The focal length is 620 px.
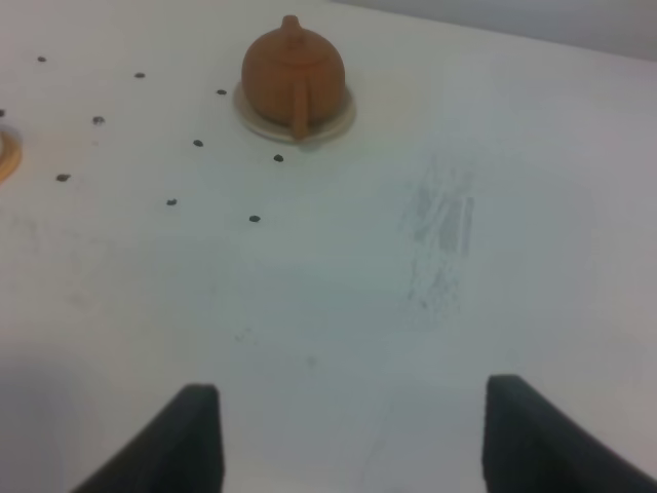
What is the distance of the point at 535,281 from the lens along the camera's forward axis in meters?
0.455

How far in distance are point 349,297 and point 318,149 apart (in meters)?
0.152

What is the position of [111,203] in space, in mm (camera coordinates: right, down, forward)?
(-163, -33, 468)

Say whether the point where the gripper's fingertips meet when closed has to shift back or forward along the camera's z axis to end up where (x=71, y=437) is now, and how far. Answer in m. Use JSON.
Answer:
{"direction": "back", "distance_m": 0.025}

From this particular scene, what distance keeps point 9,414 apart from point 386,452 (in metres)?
0.218

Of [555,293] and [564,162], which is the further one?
[564,162]

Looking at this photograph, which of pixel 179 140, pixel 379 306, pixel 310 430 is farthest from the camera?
pixel 179 140

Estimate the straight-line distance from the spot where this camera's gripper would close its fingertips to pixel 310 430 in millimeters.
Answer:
262

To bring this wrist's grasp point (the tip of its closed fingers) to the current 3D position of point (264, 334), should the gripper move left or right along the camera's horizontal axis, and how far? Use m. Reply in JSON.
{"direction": "left", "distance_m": 0.046}

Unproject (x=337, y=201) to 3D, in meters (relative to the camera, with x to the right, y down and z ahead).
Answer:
(0.005, -0.036, 0.489)

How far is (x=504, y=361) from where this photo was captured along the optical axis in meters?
0.411

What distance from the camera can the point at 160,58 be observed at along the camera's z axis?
58.3 centimetres

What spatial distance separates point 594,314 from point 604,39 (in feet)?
1.237

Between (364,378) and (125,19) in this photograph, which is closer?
(364,378)

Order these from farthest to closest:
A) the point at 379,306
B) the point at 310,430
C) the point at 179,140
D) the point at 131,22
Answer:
the point at 131,22
the point at 179,140
the point at 379,306
the point at 310,430

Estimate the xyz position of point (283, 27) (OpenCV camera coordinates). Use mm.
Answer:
(-39, -182, 520)

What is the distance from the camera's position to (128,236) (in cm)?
45.0

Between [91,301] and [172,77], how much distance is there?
24.4 cm

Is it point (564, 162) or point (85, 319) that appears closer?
point (85, 319)

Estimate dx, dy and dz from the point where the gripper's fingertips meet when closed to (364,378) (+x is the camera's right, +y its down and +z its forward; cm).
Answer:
(1.9, 5.2, 27.4)

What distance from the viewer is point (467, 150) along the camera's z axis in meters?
0.541

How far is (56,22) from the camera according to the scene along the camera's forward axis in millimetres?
603

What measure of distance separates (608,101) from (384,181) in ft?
0.835

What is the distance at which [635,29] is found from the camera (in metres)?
0.665

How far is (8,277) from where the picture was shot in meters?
0.420

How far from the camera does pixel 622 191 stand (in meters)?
0.524

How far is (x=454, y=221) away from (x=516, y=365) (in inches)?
4.97
